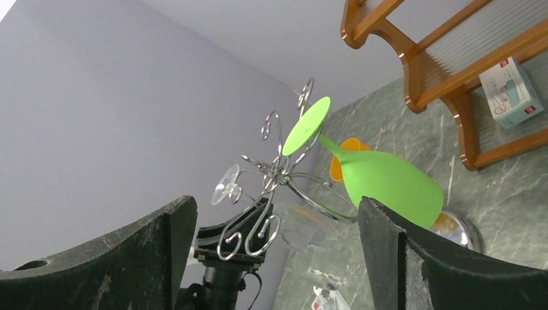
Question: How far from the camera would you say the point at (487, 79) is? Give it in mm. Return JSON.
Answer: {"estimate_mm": 541}

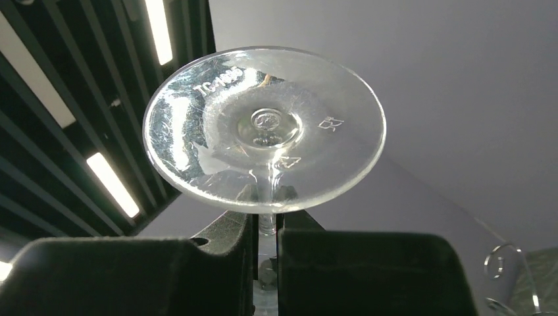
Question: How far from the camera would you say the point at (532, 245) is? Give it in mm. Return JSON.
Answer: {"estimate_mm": 785}

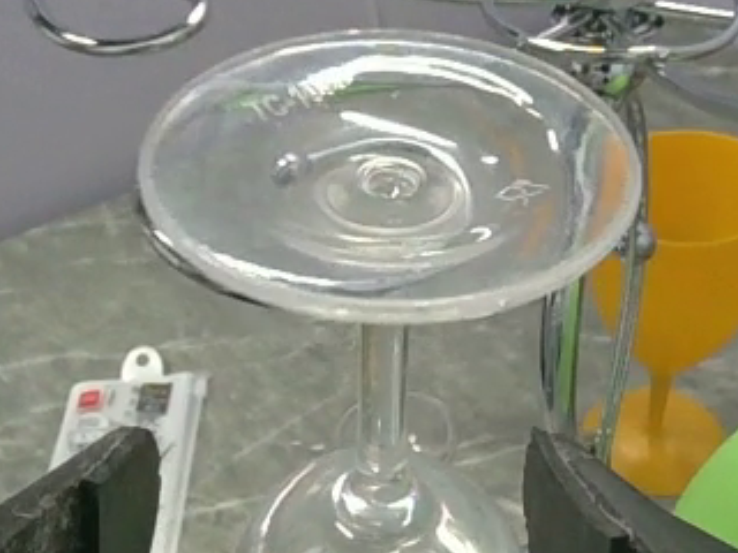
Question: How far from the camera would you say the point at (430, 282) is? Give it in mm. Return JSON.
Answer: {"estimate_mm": 126}

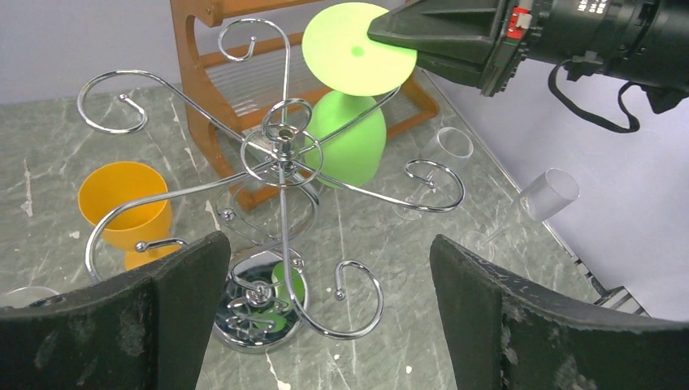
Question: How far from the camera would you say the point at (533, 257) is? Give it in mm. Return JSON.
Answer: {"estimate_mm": 667}

